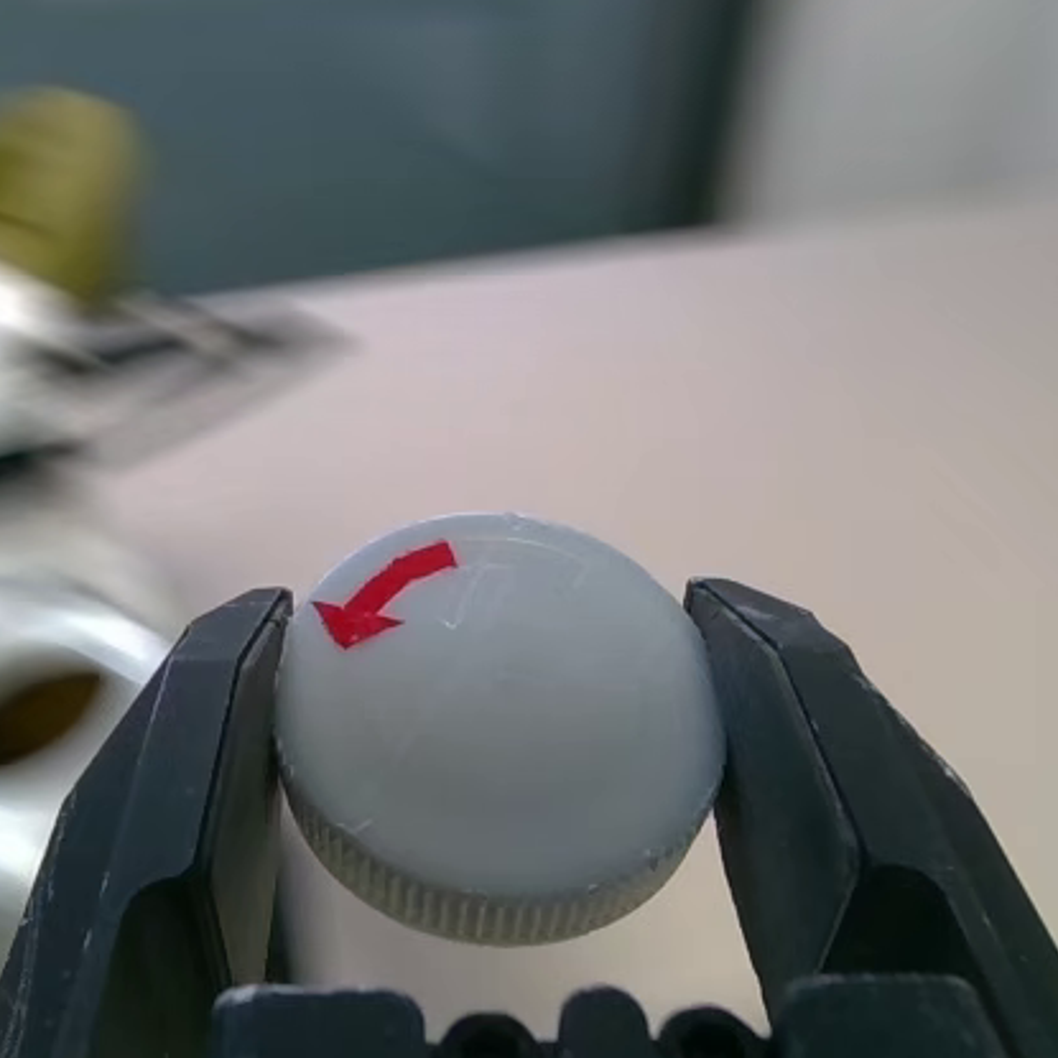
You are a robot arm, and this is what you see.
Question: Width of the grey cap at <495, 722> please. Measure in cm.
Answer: About 4.9 centimeters, judging by the image.

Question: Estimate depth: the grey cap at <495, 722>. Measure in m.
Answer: Somewhere near 0.109 meters.

